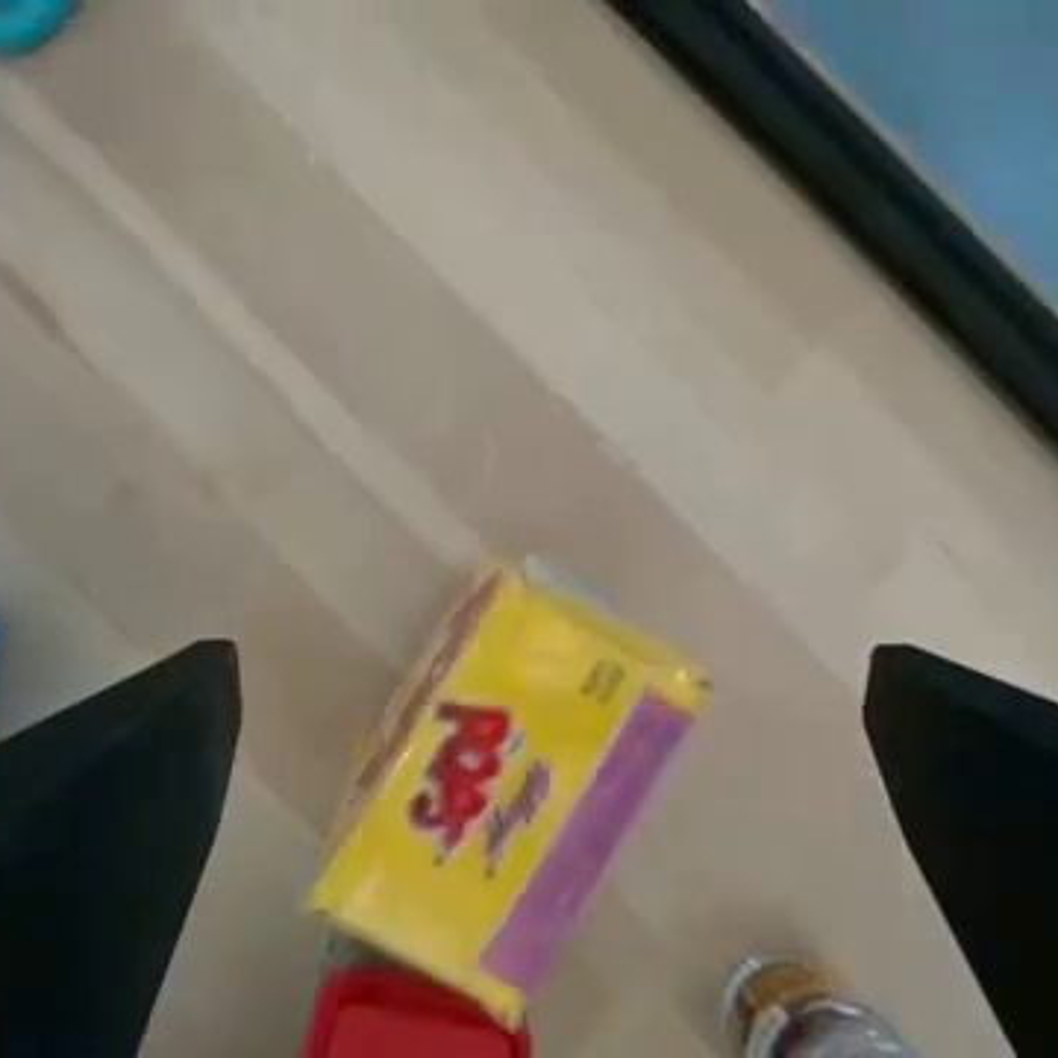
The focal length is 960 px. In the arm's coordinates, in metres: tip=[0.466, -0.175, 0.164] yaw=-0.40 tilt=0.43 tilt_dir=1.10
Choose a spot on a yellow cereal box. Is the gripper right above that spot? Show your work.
Yellow cereal box: at (542, 709)
Spot straight below the gripper: (529, 658)
Error right in the picture ≈ 0.003 m
Error up in the picture ≈ -0.009 m
Picture right, in the arm's axes = (cos(yaw), sin(yaw)) = (cos(-0.40), sin(-0.40)) = (0.921, -0.389)
Picture up, in the arm's axes = (-sin(yaw), cos(yaw)) = (0.389, 0.921)
Move = error right × picture right + error up × picture up = 0.003 × (0.921, -0.389) + (-0.009) × (0.389, 0.921) = (-0.001, -0.009) m
Goal = tip + move = (0.466, -0.175) + (-0.001, -0.009) = (0.465, -0.184) m
Distance to move = √((-0.001)² + (-0.009)²) = 0.009 m
Lined up (within 0.02 m)? 0.009 < 0.02, so yes
